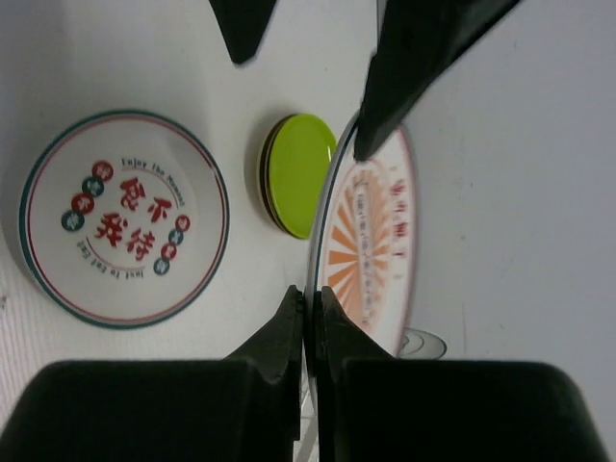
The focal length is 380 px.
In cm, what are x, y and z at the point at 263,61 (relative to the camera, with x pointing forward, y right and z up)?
(42.5, -5.6, 19.5)

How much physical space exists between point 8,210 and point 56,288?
0.194 feet

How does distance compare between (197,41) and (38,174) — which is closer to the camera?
(38,174)

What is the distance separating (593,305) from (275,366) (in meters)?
0.720

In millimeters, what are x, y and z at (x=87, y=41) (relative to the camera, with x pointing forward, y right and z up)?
(275, -166, 141)

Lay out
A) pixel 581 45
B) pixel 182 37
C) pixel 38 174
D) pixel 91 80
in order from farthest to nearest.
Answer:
pixel 581 45, pixel 182 37, pixel 91 80, pixel 38 174

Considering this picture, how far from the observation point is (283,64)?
17.85 inches

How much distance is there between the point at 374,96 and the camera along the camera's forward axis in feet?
0.409

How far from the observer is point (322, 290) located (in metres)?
0.135

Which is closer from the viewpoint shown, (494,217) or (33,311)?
(33,311)

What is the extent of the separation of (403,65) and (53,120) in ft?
0.854

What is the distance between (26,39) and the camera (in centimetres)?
24.6

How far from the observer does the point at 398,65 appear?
0.361ft

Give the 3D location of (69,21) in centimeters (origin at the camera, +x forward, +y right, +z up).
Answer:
(26.5, -17.2, 15.0)

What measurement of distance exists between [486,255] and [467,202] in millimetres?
103

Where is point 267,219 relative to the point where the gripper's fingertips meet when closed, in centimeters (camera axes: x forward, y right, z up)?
(30.5, -5.2, 4.0)

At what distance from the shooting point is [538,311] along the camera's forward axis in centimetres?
65.8

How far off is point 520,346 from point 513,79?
0.465 metres

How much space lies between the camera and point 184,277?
0.352 meters

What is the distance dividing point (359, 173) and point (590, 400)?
2.413 feet

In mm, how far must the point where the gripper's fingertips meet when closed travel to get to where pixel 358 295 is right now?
37

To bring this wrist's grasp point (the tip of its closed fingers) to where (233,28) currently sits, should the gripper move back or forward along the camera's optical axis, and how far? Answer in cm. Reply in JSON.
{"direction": "forward", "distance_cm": 2.5}

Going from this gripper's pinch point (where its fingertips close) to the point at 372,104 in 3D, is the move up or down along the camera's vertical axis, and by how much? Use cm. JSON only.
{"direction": "up", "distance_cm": 6.7}

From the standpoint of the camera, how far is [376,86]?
121 mm

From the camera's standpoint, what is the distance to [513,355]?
0.699 m

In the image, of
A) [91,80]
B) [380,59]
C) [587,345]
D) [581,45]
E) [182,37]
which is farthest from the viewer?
[587,345]
